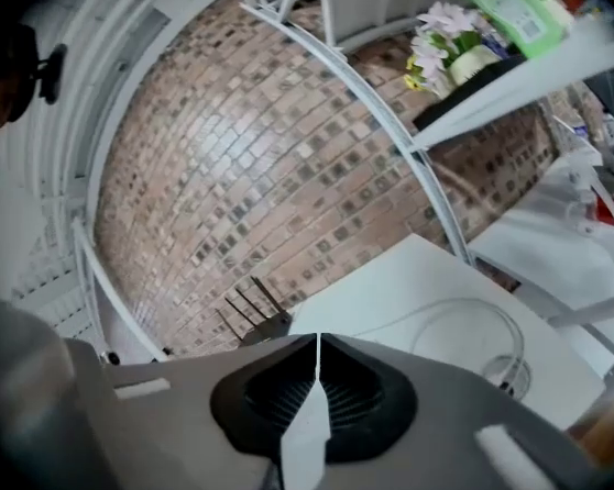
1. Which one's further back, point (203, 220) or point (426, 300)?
point (203, 220)
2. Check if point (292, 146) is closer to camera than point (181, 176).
yes
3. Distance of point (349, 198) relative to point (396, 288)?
32.7 centimeters
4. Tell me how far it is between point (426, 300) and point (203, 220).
83.0 centimeters
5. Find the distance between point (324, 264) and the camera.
62.1 centimeters
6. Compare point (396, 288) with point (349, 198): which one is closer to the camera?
point (396, 288)
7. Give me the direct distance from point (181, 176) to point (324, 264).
74.2 centimeters
